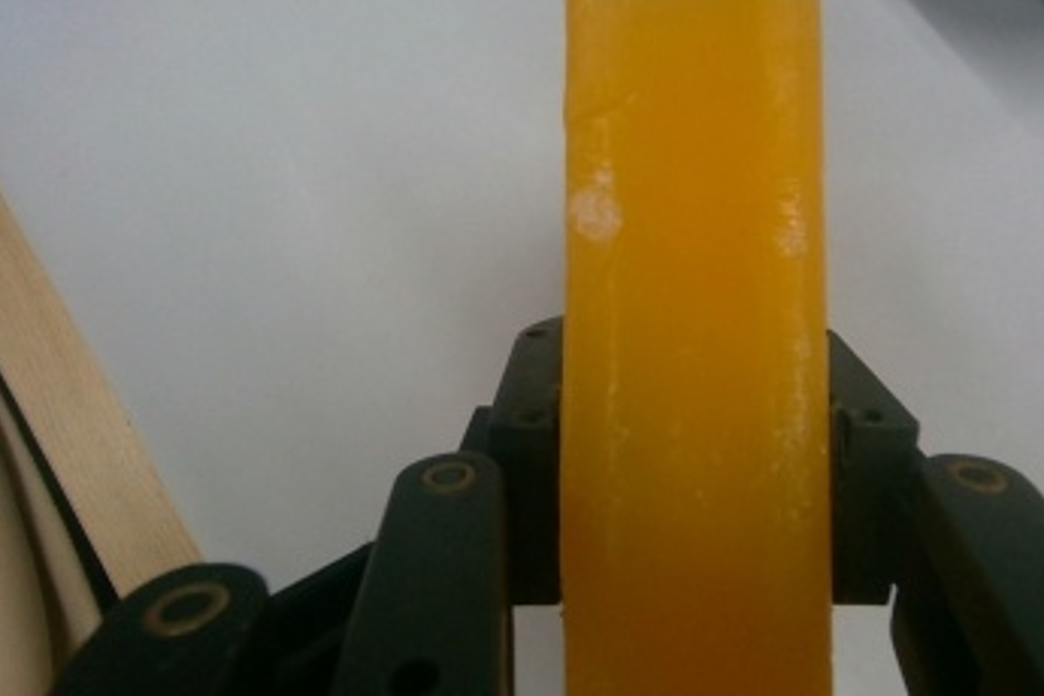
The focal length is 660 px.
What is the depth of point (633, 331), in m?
0.07
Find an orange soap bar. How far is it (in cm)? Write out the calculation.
Pixel: (694, 476)
Edge pixels: (567, 332), (824, 332)
Span in the image = 824 - 567 = 257 px
Actual span ≈ 2.9 cm
Depth = focal length · actual span / span in the image = 660 · 2.9 / 257 = 7.4 cm
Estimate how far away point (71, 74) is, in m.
0.18
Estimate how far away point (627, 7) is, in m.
0.07
